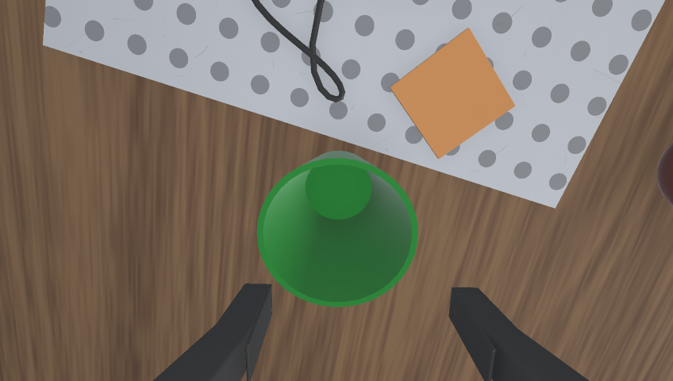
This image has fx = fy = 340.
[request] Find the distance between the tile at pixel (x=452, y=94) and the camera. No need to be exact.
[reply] Roughly 23 cm.
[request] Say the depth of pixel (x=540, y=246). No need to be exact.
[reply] Depth: 26 cm.
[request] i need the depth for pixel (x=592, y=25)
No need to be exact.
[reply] Looks like 22 cm.
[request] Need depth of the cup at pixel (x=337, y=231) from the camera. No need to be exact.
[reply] Around 24 cm.
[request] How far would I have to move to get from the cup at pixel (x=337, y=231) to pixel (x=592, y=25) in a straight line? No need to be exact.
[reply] My estimate is 21 cm.
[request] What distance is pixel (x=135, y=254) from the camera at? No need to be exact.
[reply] Pixel (x=135, y=254) sits about 27 cm away.
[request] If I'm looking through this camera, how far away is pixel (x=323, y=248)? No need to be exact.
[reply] Estimated at 21 cm.
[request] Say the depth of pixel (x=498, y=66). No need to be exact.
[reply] Somewhere near 22 cm.
